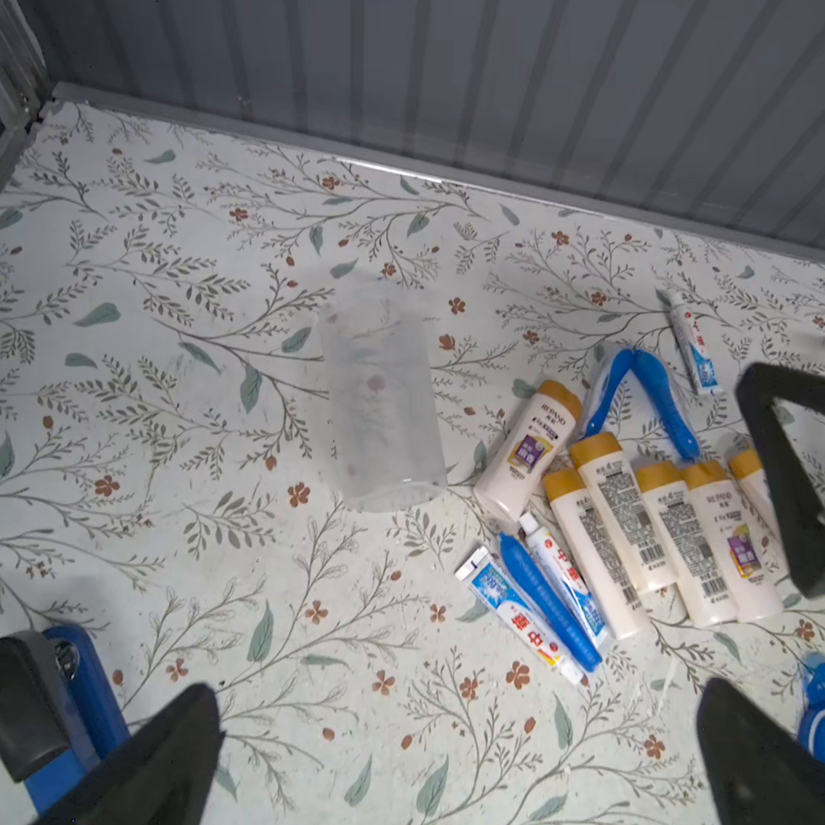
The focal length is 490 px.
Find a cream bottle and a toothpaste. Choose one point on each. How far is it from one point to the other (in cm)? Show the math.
Cream bottle: at (543, 429), depth ≈ 38.9 cm
Toothpaste: at (479, 571), depth ≈ 35.7 cm
Offset in the image plane ≈ 11.0 cm
Depth offset = 38.9 − 35.7 = 3.2 cm
Distance = √(offset in the image plane² + depth offset²) = √(11.0² + 3.2²) = 11.5 cm
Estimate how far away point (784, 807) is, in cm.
7.1
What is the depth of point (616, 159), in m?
0.53
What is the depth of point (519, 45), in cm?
43.9
